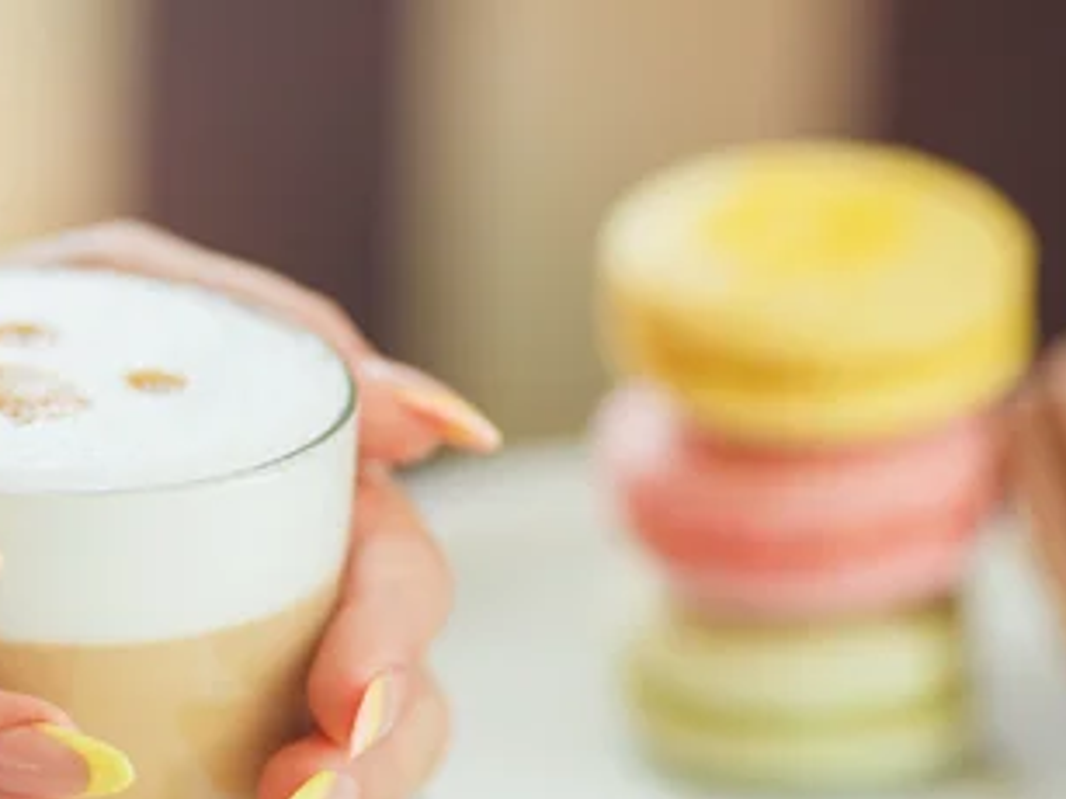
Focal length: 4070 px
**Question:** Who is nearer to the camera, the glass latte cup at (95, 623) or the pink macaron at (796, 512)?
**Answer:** The glass latte cup.

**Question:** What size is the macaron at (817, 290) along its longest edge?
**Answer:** 7.4 centimetres.

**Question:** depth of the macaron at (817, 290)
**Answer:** 68.9 centimetres.

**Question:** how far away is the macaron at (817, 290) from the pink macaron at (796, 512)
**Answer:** 3.8 centimetres.

